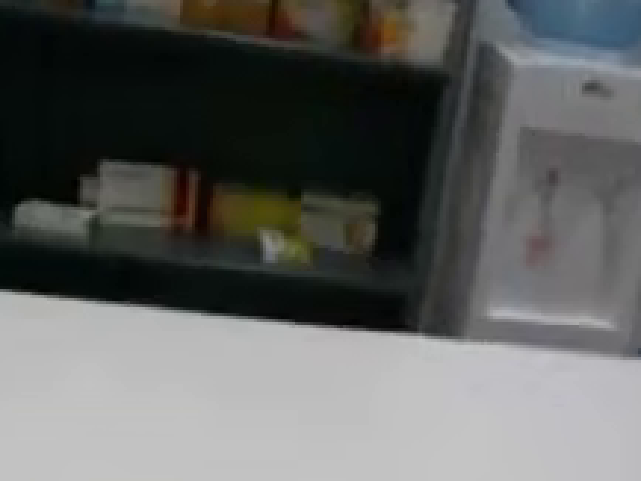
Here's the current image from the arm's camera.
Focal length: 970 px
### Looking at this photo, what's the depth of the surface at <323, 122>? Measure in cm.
Around 189.5cm.

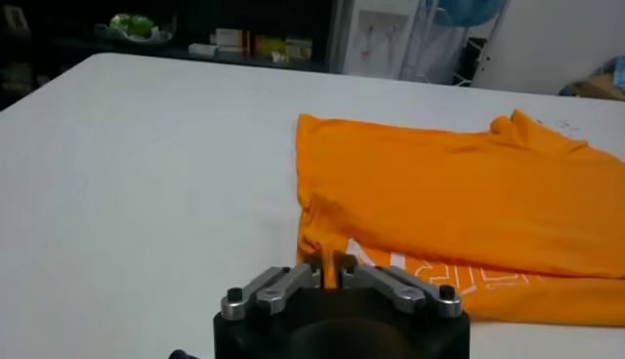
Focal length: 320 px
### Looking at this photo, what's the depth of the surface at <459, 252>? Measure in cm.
Around 30.8cm.

